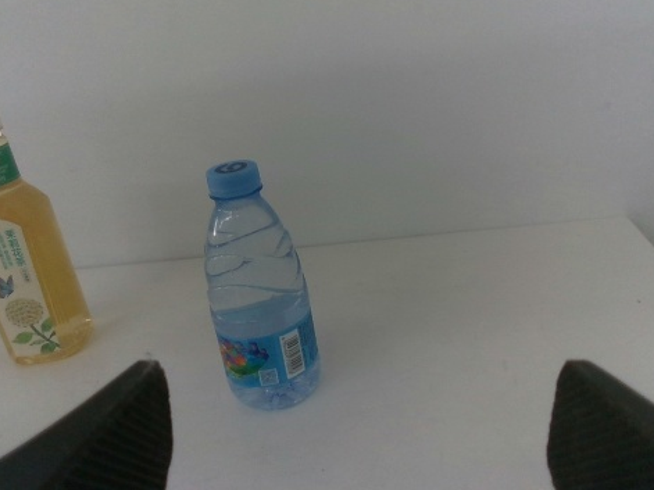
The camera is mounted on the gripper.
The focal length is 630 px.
Prompt: Compute the distance along the gripper's forward axis from the finger tips to the tea bottle. [centimetres] Just the number.
Response: 33.9

Prompt: gripper to the tea bottle: go left or go right?
Response: left

